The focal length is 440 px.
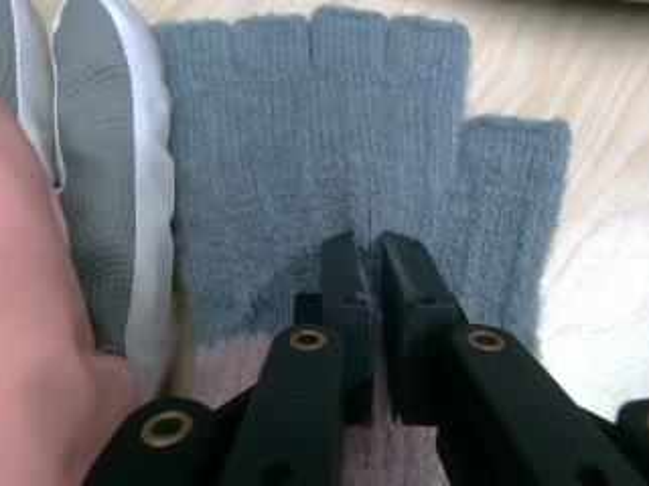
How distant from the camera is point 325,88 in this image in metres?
0.12

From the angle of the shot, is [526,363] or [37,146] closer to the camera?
[526,363]

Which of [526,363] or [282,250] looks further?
[282,250]

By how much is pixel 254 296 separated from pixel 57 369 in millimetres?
39

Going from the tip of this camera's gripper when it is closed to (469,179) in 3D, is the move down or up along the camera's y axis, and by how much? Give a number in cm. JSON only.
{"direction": "up", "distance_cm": 2.3}

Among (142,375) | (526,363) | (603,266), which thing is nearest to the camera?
(526,363)

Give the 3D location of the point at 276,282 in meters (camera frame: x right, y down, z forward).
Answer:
(-0.011, 0.009, 0.099)

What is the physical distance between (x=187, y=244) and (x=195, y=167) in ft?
0.07

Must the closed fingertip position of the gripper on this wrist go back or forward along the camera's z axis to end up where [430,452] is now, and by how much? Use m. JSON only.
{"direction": "back", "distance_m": 0.025}

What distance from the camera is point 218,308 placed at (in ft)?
0.33

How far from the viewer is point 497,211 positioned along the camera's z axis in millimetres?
104

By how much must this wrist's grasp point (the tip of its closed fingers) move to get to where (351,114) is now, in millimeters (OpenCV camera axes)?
(-4, -41, 2)

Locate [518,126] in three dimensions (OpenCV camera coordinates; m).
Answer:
(0.051, -0.031, 0.115)

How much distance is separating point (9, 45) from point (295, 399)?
0.365ft

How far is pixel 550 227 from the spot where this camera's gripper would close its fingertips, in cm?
5.4

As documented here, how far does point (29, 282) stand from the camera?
0.07m

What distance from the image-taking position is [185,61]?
0.12 meters

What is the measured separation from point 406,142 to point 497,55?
0.06m

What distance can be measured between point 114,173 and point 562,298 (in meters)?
0.12

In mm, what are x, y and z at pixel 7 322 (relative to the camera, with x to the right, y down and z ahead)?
(-50, 13, 69)

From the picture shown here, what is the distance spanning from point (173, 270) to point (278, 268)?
0.03 m

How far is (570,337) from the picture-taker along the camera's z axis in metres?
0.12

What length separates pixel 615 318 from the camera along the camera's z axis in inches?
4.58

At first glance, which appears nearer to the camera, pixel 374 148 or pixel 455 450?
pixel 455 450

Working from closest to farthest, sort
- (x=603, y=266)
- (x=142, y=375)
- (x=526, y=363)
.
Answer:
(x=526, y=363), (x=142, y=375), (x=603, y=266)

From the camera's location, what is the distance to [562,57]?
0.14 meters

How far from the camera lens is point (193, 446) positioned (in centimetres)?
5.3
